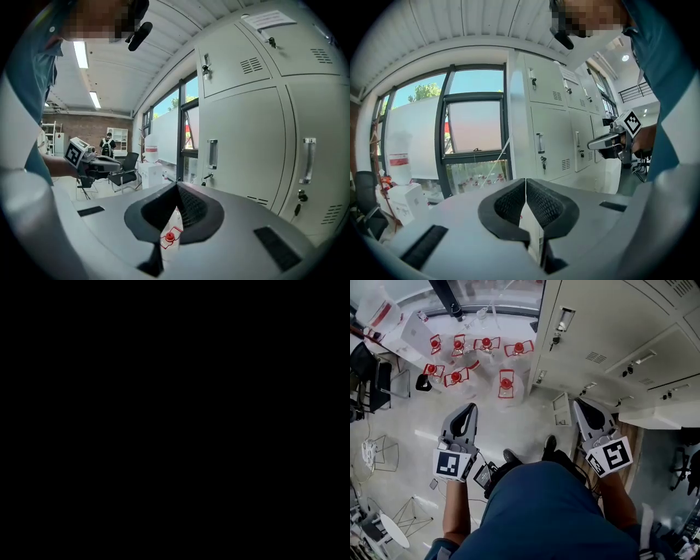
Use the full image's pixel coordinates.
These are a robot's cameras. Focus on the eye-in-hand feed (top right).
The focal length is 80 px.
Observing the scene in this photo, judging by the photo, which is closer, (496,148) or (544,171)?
(544,171)

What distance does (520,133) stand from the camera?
0.554m

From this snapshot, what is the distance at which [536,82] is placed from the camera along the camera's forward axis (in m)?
0.473

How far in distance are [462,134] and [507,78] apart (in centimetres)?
108.2

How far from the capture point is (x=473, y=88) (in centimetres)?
106.9

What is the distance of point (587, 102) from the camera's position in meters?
0.653

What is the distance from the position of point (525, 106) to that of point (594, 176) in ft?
2.851

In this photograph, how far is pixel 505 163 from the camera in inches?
45.41

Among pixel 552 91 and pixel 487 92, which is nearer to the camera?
pixel 552 91

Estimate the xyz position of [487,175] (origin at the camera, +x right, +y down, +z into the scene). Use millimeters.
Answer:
(-527, 517, 1063)

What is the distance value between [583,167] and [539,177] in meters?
0.395

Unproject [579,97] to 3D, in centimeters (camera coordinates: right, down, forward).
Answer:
(47.6, -36.4, 60.7)

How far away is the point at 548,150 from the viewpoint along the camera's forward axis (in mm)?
453

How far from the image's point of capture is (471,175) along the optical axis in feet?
3.284

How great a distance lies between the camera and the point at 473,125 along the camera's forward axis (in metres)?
1.070

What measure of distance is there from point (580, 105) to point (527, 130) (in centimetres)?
54.2

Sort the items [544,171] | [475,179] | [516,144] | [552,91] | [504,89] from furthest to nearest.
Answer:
[504,89] → [475,179] → [516,144] → [552,91] → [544,171]
